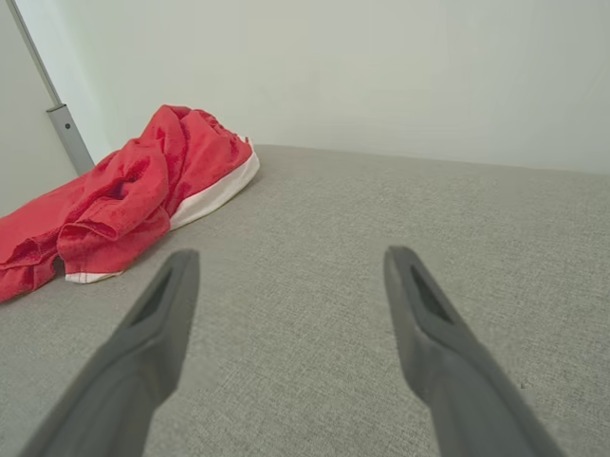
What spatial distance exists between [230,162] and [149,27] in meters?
0.552

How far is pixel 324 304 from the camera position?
273 millimetres

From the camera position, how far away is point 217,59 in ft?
2.592

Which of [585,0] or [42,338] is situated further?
[585,0]

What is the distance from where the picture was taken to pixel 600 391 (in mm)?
185

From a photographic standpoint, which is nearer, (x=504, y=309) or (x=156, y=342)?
(x=156, y=342)

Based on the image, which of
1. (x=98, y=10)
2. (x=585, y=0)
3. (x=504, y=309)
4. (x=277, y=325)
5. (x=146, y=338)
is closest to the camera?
(x=146, y=338)

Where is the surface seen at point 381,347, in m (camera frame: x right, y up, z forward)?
(0.040, -0.061, 0.234)

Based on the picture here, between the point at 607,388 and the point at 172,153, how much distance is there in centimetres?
38.3

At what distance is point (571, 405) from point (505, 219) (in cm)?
14.9

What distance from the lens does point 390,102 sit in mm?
629

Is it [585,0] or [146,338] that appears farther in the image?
[585,0]

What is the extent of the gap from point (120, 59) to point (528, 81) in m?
0.791

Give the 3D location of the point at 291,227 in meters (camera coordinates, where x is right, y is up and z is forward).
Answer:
(-0.010, 0.001, 0.364)

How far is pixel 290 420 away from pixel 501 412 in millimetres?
162

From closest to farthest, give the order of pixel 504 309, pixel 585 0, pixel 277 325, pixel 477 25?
1. pixel 504 309
2. pixel 277 325
3. pixel 585 0
4. pixel 477 25

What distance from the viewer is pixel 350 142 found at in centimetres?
70.5

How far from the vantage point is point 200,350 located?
0.882 ft

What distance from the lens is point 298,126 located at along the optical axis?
2.470 ft

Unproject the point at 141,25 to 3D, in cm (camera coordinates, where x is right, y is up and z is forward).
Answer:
(-29.6, 37.1, 86.6)

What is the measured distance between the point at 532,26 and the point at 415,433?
45.6 cm

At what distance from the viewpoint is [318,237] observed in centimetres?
34.2

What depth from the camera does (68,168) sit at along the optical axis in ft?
3.614
